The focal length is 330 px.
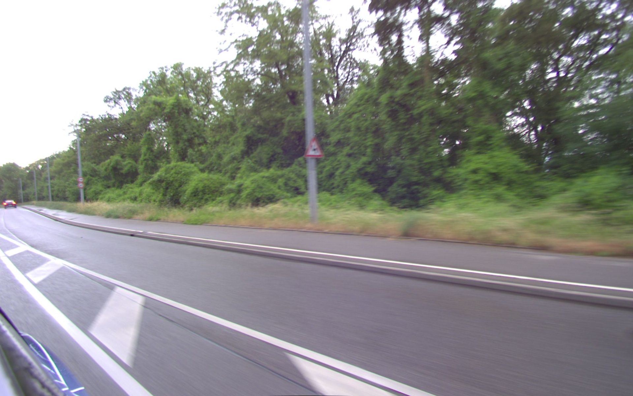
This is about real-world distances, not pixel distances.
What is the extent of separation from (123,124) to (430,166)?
51.7 metres

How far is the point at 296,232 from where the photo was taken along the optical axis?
11.4 m

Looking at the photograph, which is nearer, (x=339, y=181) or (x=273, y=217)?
(x=273, y=217)

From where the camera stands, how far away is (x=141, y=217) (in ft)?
68.5

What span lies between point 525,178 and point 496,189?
1.75 metres

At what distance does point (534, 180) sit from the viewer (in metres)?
13.6

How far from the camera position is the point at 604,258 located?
6199 millimetres

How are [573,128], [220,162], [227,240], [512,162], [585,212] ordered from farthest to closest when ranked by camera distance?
[220,162], [573,128], [512,162], [227,240], [585,212]

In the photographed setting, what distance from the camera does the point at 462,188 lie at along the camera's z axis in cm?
1537

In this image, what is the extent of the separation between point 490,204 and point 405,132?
27.5 feet

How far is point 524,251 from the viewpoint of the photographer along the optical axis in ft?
23.1

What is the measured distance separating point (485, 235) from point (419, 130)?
9.56m

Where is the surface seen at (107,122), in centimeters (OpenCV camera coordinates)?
(-3429, -1222, 5542)

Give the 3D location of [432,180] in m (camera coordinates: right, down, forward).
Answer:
(6.03, -0.81, 16.38)

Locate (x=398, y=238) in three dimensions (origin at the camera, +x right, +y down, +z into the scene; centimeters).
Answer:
(243, 114, 921)

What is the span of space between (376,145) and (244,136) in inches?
343

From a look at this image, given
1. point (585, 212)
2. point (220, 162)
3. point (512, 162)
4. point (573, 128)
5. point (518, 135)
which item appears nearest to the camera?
point (585, 212)

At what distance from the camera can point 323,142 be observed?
21061 mm

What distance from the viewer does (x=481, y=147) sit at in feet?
48.5

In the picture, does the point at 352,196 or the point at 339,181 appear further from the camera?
the point at 339,181

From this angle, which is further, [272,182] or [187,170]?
[187,170]

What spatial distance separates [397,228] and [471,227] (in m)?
2.03

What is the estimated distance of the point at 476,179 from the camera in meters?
13.3
